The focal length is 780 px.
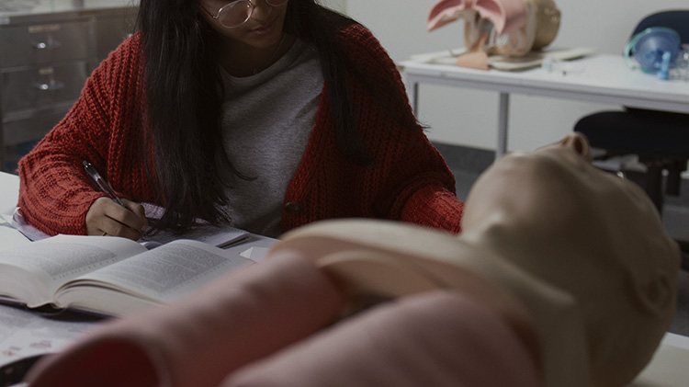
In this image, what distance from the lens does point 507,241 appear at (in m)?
0.50

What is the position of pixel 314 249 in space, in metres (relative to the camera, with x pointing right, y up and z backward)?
(-0.02, -0.04, -0.49)

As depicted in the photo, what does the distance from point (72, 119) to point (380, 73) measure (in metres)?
0.55

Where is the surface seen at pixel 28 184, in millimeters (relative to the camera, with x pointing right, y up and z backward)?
(-524, 15, -1300)

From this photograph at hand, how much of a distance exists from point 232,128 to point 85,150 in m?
0.26

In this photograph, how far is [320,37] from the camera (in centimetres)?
134

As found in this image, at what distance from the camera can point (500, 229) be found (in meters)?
0.50

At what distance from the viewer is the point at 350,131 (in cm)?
130

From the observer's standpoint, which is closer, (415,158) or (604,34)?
(415,158)

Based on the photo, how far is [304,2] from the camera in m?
1.35

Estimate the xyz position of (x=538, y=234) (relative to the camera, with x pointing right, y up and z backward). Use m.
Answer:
(0.13, -0.03, -0.51)

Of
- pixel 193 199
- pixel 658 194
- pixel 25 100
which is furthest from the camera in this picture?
pixel 25 100

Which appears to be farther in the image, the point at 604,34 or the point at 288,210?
the point at 604,34

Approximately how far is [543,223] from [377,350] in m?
0.19

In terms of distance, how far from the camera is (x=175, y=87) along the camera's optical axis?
49.9 inches

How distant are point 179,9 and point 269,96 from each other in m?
0.21

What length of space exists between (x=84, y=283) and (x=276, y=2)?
551 millimetres

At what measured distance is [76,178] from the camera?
1.28 meters

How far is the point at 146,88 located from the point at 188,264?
503 mm

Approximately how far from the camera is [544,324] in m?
0.43

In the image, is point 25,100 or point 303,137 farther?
point 25,100

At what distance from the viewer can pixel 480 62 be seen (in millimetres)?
2619

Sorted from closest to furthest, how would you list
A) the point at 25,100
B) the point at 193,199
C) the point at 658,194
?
the point at 193,199 → the point at 658,194 → the point at 25,100
